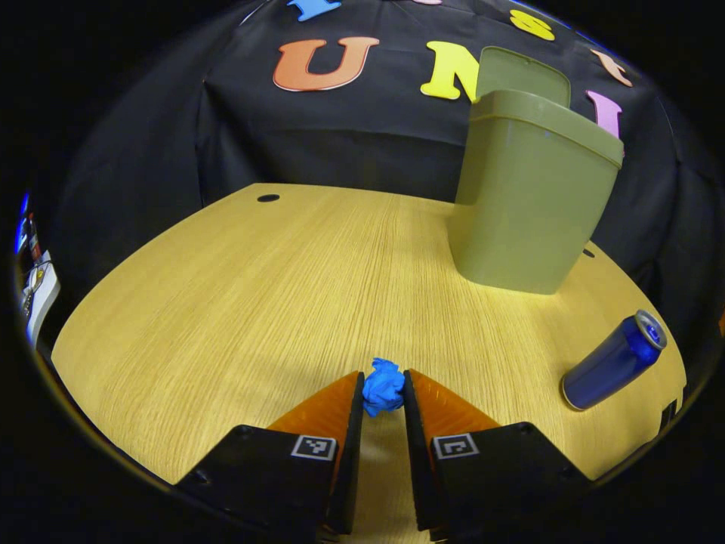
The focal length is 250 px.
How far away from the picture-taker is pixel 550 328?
0.694 ft

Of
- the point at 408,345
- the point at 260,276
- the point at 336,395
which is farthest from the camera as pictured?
the point at 260,276

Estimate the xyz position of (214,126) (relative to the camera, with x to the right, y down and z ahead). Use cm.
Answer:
(-46.8, -50.6, 50.3)

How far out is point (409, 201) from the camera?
0.55 meters

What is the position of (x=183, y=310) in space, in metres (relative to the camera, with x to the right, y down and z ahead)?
(-0.195, 0.045, 0.204)

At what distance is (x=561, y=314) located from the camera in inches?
9.06

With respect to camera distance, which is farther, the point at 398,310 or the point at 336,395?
the point at 398,310

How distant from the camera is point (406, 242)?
361mm

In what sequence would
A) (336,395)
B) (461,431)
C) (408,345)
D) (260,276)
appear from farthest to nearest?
1. (260,276)
2. (408,345)
3. (336,395)
4. (461,431)

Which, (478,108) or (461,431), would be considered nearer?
(461,431)

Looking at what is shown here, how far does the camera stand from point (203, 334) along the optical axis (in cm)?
18.5

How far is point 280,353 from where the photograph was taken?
18.2 cm

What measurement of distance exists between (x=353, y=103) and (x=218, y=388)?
0.69 metres

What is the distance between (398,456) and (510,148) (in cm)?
30.9

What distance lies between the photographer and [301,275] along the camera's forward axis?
10.80 inches

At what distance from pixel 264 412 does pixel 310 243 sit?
0.26m

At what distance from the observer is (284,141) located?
548 millimetres

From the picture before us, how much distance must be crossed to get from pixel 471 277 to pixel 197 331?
0.32 m

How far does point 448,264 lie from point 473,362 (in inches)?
6.65

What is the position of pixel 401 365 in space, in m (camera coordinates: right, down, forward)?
(0.030, 0.086, 0.181)

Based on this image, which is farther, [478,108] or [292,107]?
[292,107]

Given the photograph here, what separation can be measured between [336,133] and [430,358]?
2.022 feet

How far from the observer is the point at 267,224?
1.280ft
